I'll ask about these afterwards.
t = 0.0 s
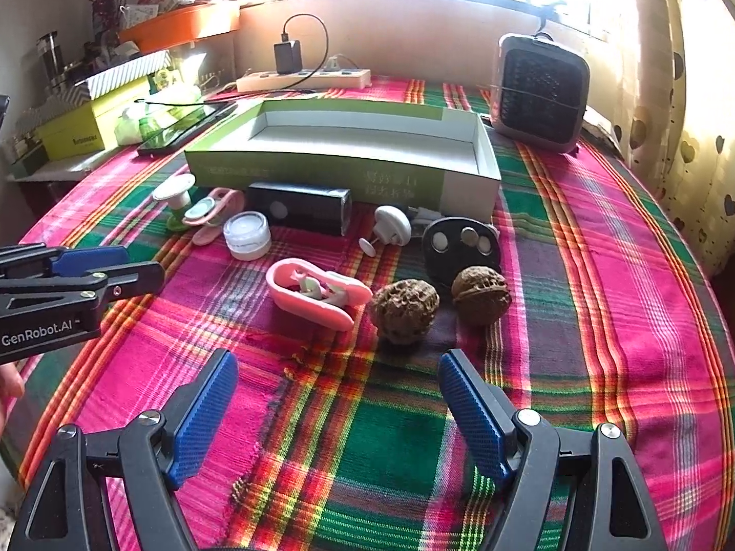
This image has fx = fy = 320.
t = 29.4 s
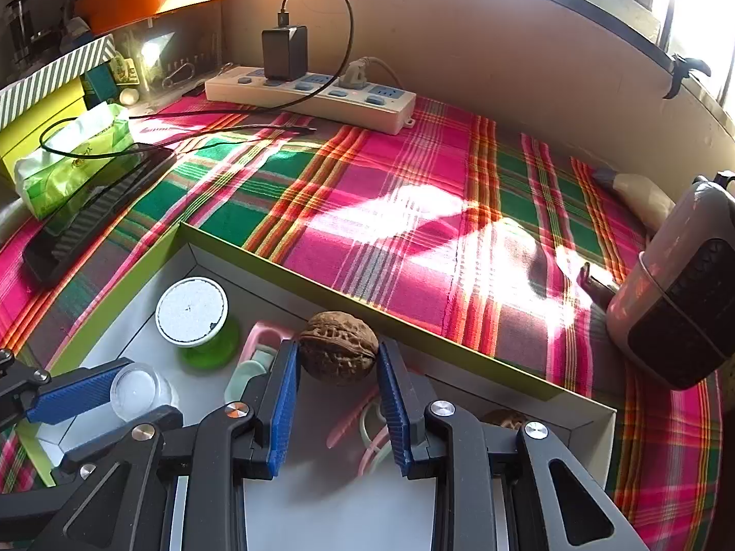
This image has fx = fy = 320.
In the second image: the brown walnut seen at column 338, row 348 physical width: 1.1 in
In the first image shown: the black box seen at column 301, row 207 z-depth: 7.4 in
